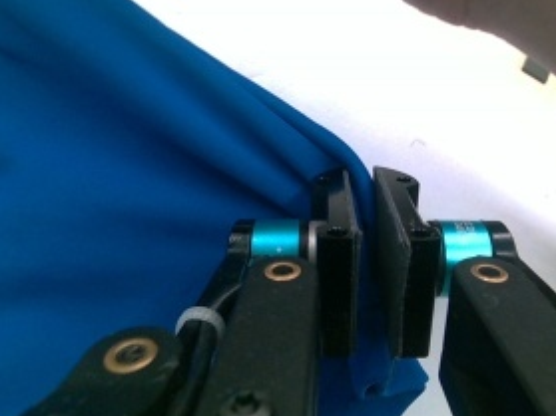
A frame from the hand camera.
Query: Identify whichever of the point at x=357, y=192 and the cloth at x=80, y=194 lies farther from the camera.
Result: The cloth at x=80, y=194
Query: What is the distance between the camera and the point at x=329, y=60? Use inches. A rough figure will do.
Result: 9 in
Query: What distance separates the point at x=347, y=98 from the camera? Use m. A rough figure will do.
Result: 0.21 m
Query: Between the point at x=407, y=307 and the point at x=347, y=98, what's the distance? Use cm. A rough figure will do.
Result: 15 cm
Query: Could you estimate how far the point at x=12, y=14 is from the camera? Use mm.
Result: 166 mm
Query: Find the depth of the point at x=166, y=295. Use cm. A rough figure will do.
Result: 14 cm
